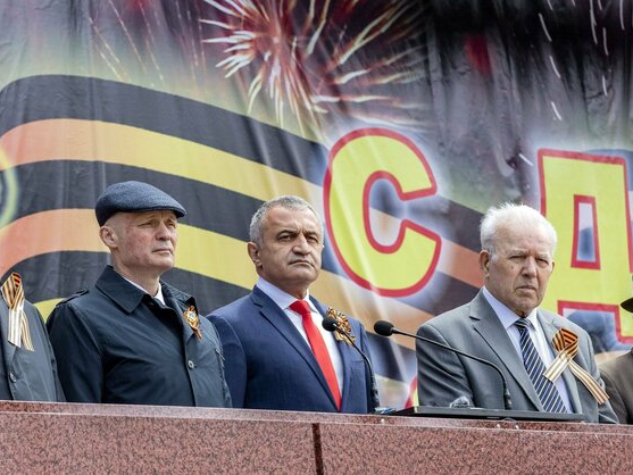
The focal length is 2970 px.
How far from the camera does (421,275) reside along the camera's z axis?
36.3ft

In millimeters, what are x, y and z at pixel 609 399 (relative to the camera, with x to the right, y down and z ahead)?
(821, 453, 8320)

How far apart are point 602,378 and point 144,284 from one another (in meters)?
1.67

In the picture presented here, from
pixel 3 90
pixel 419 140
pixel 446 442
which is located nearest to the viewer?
pixel 446 442

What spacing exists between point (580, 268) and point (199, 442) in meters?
6.88

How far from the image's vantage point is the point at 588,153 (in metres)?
12.1

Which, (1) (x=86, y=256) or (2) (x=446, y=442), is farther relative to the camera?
(1) (x=86, y=256)

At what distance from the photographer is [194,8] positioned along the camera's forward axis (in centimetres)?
1024

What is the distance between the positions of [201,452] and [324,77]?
5.77m

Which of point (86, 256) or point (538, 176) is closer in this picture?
point (86, 256)

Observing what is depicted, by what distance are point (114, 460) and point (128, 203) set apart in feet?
8.41

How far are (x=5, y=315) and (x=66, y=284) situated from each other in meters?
2.75

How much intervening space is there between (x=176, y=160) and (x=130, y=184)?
7.79 feet

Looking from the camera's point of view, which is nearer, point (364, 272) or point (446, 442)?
point (446, 442)

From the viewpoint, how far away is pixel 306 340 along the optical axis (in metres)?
7.64

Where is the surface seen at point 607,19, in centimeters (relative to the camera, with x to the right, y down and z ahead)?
(121, -91, 1237)

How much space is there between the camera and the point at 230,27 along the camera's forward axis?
33.9 feet

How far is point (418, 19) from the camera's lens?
11.4 meters

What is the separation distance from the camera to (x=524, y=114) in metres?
11.8

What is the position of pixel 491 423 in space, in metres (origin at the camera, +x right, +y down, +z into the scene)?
(0.35, 0.37, 5.91)

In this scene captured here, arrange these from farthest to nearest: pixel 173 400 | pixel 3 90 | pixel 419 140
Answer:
pixel 419 140
pixel 3 90
pixel 173 400

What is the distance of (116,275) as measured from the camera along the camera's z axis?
7.27 m

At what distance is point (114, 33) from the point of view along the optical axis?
32.3 feet
